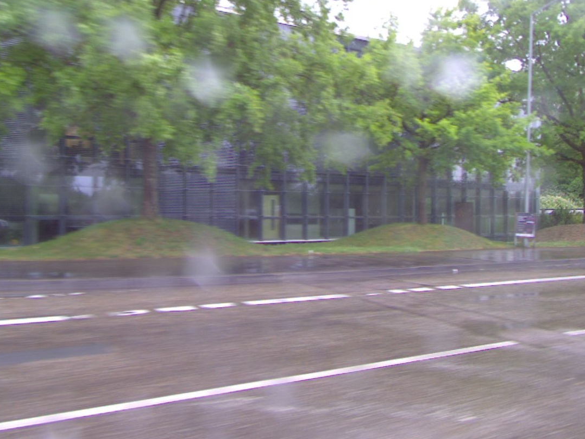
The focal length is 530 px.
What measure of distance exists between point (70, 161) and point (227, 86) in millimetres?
12249

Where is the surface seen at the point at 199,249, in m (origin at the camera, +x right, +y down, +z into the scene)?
(-2.47, 0.76, 13.97)

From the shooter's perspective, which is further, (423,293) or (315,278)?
(315,278)

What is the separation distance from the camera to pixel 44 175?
71.8 ft

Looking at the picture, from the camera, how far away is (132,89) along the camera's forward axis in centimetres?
1096

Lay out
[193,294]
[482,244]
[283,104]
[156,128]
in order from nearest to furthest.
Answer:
[193,294], [156,128], [283,104], [482,244]

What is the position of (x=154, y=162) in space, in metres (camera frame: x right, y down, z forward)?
(-4.00, -1.58, 15.19)

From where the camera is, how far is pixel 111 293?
8.32 meters

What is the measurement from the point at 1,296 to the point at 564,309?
842 cm

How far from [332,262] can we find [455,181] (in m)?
23.2

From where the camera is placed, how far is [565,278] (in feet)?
39.1

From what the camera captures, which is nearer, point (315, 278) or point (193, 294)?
point (193, 294)

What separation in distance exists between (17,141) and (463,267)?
54.1ft

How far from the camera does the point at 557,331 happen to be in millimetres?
6829

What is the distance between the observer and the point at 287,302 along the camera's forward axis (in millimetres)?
8073

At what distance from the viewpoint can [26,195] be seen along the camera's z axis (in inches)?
788

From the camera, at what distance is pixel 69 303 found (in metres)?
7.45

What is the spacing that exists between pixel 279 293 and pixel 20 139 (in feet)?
51.7

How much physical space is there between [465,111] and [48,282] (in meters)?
13.7

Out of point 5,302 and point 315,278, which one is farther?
point 315,278

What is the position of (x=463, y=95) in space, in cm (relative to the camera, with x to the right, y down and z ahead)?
(581, -407, 1879)

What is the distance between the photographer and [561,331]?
6822mm

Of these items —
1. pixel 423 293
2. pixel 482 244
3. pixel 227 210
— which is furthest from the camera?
pixel 227 210
